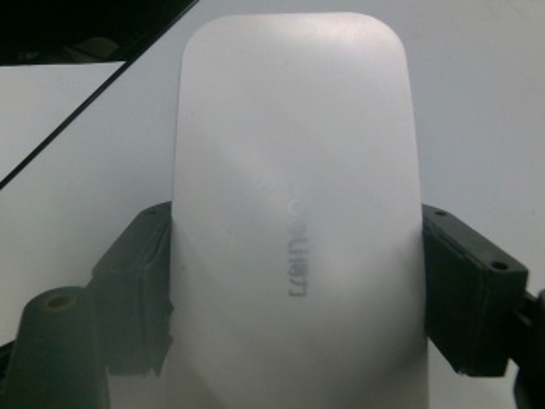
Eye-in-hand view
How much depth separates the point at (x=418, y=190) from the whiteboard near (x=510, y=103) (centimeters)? 5.4 centimeters
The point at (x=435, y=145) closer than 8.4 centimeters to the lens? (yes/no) No
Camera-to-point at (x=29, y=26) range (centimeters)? 115.1 centimeters
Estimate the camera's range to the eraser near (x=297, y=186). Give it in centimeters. 8.8 centimeters
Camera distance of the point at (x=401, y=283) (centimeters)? 8.6 centimeters
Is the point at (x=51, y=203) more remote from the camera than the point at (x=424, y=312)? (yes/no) Yes
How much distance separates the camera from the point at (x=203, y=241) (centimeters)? 8.6 centimeters
